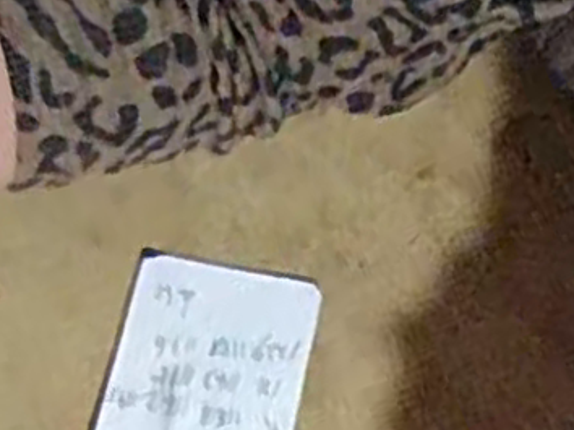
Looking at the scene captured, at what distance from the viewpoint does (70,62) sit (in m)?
0.299

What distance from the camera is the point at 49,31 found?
294 mm

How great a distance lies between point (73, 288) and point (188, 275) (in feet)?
0.123

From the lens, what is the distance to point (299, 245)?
0.369 metres

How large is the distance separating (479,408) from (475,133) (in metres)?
0.094

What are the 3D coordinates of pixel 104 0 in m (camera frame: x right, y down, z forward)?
(-0.047, -0.056, 0.297)

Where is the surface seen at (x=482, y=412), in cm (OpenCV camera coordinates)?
(6.2, 6.3, 35.2)

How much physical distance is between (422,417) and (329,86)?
0.110 metres

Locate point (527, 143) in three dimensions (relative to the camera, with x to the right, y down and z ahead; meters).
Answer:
(0.083, -0.025, 0.379)

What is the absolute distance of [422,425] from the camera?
35.2 centimetres

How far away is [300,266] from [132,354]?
0.060 m

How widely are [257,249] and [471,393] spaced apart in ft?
0.277

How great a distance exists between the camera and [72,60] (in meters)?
0.299

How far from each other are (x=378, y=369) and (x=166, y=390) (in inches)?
2.65

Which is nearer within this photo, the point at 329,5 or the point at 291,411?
the point at 329,5

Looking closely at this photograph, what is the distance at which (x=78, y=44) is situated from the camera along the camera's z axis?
29.8 cm

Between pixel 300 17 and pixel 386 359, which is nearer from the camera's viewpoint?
pixel 300 17

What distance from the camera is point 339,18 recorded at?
301 mm

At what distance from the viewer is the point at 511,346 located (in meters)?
0.358

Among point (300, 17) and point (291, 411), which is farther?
point (291, 411)

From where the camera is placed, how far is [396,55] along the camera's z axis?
1.047ft
